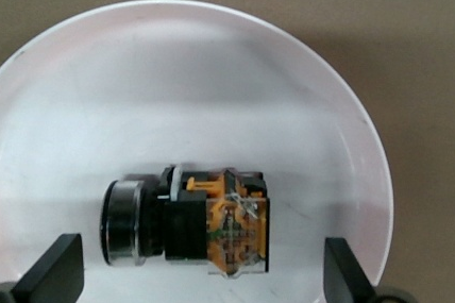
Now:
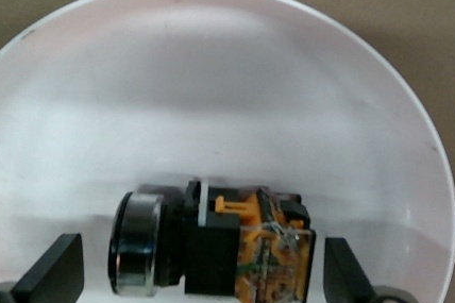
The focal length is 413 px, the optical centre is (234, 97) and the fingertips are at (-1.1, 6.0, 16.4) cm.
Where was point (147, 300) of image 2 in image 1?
[135, 268]
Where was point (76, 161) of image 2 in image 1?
[69, 159]
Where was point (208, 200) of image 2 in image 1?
[181, 181]
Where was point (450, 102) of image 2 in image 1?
[383, 84]
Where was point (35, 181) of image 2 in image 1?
[36, 179]
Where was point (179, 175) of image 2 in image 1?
[157, 164]
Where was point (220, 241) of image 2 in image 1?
[190, 212]
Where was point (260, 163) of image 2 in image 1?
[226, 148]
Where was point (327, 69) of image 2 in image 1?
[273, 64]
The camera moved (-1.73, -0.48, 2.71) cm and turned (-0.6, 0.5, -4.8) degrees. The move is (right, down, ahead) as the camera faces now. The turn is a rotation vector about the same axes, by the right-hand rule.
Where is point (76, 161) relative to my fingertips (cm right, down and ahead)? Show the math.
In image 1: (69, 159)
Lens distortion: small
Without the rotation = (69, 159) rotated by (0.6, -0.5, 4.8) degrees = (61, 141)
Disparity in y = 141 - 161 = -20 px
Pixels from centre = 141 - 97 = 44 px
Depth = (focal length * move down - pixels from centre * move ahead) / disparity = (413 * (-0.48) - 44 * 2.71) / (-20) = (-198.24 - 119.24) / (-20) = -317.48 / (-20) = 15.9 cm
Right of the camera = (x - centre x) * depth / focal length = (76 - 234) * 15.9 / 413 = -6.1 cm
Down from the camera = (y - centre y) * depth / focal length = (161 - 97) * 15.9 / 413 = 2.5 cm
Offset = (right, down, depth) - fingertips = (-6.1, 2.5, 15.9) - (-1.1, 6.0, 16.4) = (-5.0, -3.5, -0.5) cm
Between the fingers? no
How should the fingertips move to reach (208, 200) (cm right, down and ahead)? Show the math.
In image 1: (181, 181)
Lens distortion: small
Without the rotation = (181, 181) rotated by (0.6, -0.5, 4.8) degrees = (171, 172)
Disparity in x = 171 - 208 = -37 px
Pixels from centre = 171 - 234 = -63 px
Depth = (focal length * move right - pixels from centre * move ahead) / disparity = (413 * (-1.73) - (-63) * 2.71) / (-37) = (-714.49 - (-170.73)) / (-37) = -543.76 / (-37) = 14.7 cm
Right of the camera = (x - centre x) * depth / focal length = (208 - 234) * 14.7 / 413 = -0.9 cm
Down from the camera = (y - centre y) * depth / focal length = (200 - 97) * 14.7 / 413 = 3.7 cm
Offset = (right, down, depth) - fingertips = (-0.9, 3.7, 14.7) - (-1.1, 6.0, 16.4) = (0.2, -2.3, -1.7) cm
Between the fingers? no
